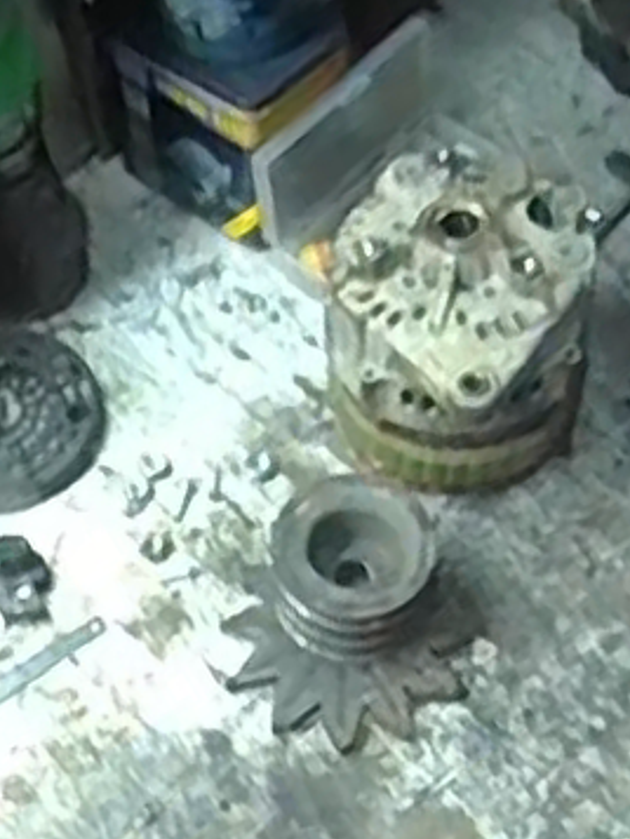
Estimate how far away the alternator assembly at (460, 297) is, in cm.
72.9
